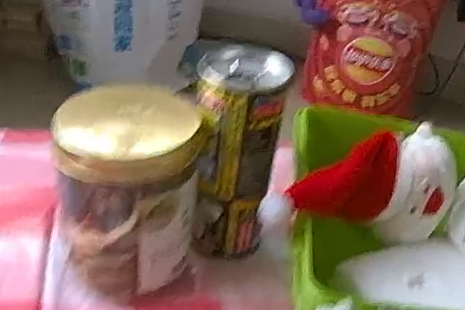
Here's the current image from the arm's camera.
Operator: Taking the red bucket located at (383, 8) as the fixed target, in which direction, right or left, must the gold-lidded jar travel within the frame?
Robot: right
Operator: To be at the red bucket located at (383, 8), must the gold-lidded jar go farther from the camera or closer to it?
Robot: farther
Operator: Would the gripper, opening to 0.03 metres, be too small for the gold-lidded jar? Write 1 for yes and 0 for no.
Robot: 1
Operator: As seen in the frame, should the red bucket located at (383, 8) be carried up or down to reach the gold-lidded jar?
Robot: down
